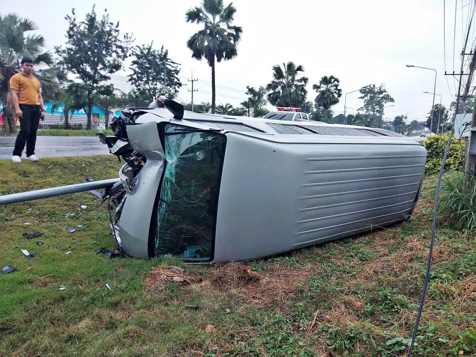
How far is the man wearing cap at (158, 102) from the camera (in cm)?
447.7
